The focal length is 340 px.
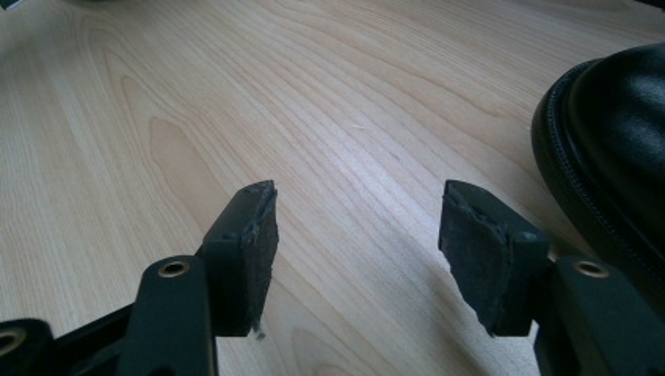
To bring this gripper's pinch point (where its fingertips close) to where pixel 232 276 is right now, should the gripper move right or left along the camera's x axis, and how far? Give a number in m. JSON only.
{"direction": "left", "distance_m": 0.029}

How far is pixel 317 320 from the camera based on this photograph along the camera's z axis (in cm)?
13.0

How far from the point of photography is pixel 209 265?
7.0 centimetres

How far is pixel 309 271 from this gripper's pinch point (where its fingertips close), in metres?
0.043

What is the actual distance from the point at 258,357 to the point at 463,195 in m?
0.097

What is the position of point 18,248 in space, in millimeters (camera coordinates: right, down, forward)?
(-168, 33, 181)

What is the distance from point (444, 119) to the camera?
0.533 ft

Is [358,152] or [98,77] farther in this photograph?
[98,77]

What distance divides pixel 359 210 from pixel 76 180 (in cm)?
16.9

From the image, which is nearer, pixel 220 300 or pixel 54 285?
pixel 220 300

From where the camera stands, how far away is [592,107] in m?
0.104

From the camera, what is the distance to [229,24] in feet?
0.799

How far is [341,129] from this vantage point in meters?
0.173

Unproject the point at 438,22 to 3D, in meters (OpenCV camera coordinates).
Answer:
(0.062, -0.096, 0.197)

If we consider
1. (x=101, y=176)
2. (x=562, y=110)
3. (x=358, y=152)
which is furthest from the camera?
(x=101, y=176)

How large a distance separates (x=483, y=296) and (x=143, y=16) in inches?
12.64

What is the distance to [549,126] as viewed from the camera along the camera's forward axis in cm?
11.3

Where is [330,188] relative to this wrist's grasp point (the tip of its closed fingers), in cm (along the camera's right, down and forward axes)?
(-1.0, -0.6, 4.5)

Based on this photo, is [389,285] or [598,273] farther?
[389,285]

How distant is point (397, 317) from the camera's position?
0.407 ft

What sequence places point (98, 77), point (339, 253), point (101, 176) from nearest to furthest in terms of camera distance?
point (339, 253) < point (101, 176) < point (98, 77)

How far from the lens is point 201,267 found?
69mm

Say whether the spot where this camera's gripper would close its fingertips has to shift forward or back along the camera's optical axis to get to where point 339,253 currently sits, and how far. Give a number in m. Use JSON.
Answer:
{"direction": "forward", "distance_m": 0.029}

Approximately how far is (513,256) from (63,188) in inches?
9.15

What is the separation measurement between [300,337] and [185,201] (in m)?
0.091

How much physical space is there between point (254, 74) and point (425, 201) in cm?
13.3

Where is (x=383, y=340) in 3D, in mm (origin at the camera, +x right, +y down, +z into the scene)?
(19, 55, 122)
